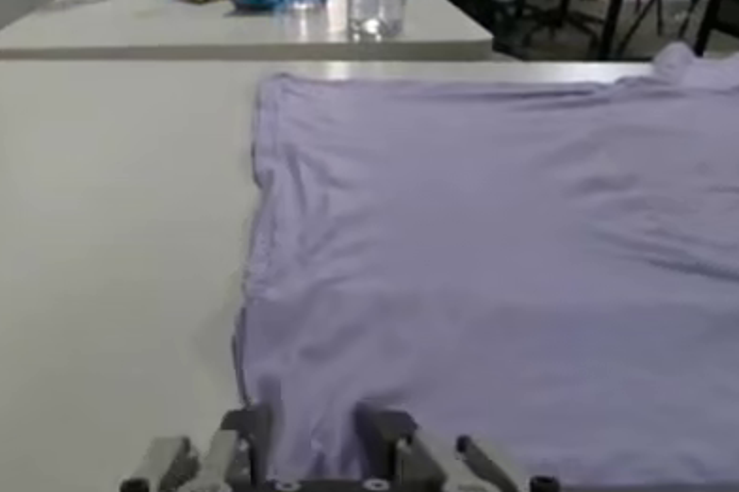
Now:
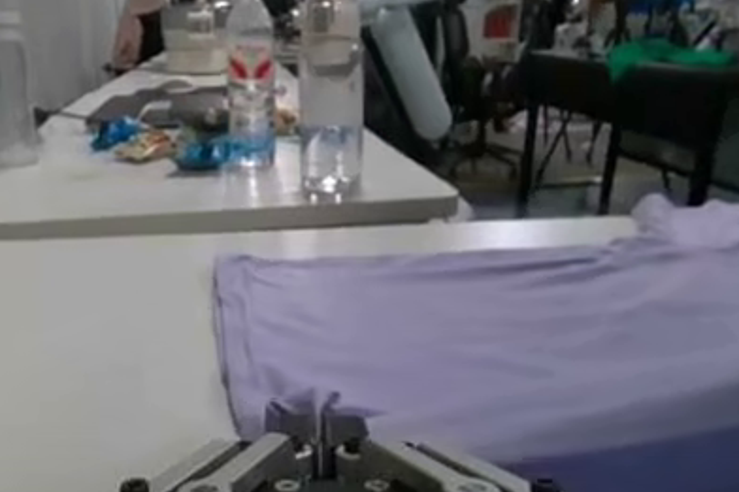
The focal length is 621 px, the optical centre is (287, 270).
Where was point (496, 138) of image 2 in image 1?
[581, 5]
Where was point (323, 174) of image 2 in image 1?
[367, 16]
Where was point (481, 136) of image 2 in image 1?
[564, 3]
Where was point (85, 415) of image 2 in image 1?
[151, 176]
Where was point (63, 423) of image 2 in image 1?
[135, 179]
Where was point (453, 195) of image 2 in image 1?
[487, 38]
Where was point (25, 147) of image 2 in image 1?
out of view
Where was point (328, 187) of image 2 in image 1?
[371, 28]
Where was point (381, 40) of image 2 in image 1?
out of view
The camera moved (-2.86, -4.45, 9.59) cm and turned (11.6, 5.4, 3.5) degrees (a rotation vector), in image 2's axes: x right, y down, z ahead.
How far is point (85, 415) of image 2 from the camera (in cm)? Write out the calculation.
Same point in image 1: (151, 176)
Lens distortion: small
Corrected for the turn = (151, 176) rotated by (-11.6, -5.4, -3.5) degrees = (88, 312)
Disparity in y = 312 - 415 = -103 px
Pixels from centre = 312 - 270 = 42 px
Depth = (focal length * move down - pixels from centre * move ahead) / disparity = (621 * (-4.45) - 42 * 9.59) / (-103) = (-2763.45 - 402.78) / (-103) = -3166.23 / (-103) = 30.7 cm
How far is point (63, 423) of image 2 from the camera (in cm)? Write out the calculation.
Same point in image 1: (135, 179)
Lens distortion: small
Corrected for the turn = (135, 179) rotated by (-11.6, -5.4, -3.5) degrees = (71, 316)
Disparity in y = 316 - 423 = -107 px
Pixels from centre = 316 - 270 = 46 px
Depth = (focal length * move down - pixels from centre * move ahead) / disparity = (621 * (-4.45) - 46 * 9.59) / (-107) = (-2763.45 - 441.14) / (-107) = -3204.59 / (-107) = 29.9 cm
